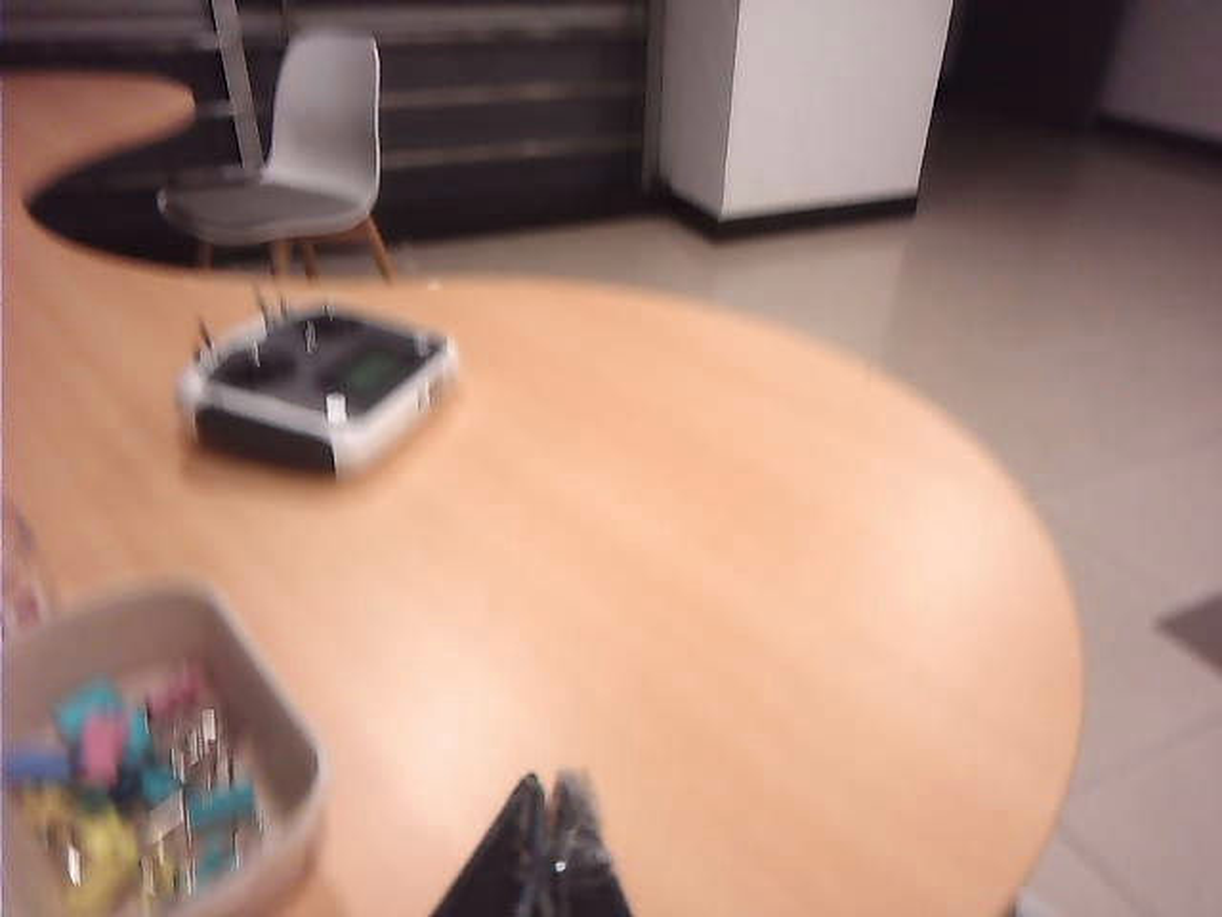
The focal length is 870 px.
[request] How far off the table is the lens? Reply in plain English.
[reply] The camera is at 0.321 m.
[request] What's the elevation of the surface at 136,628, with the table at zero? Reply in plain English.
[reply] It's 0.027 m up.
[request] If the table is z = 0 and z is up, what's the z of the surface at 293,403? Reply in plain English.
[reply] It's 0.044 m up.
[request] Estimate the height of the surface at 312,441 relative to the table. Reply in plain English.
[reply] It's 0.029 m up.
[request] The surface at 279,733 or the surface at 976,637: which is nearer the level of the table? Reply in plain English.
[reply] The surface at 976,637 is lower.
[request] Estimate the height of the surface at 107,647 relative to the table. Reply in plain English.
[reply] Its height is 0.022 m.
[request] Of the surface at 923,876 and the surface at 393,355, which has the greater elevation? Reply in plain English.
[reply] The surface at 393,355 is higher.
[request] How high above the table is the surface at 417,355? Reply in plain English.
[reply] Its height is 0.041 m.
